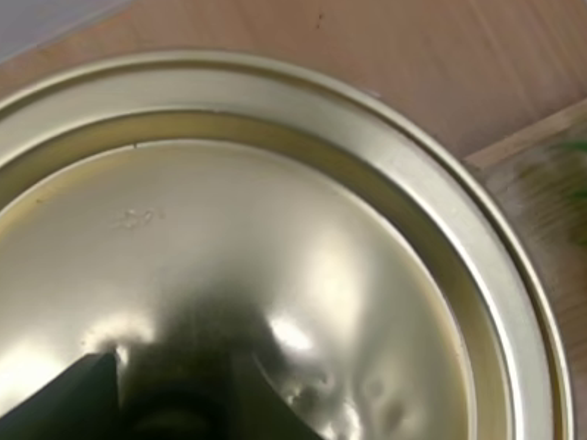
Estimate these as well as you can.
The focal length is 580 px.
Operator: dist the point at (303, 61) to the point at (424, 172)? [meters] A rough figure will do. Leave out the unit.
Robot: 0.16
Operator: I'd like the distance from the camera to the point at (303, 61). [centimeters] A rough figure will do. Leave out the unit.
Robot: 29
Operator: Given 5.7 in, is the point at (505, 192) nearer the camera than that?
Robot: No
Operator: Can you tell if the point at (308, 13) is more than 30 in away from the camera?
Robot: No
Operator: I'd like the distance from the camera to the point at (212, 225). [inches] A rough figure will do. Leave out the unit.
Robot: 6
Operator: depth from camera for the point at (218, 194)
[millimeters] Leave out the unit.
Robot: 146
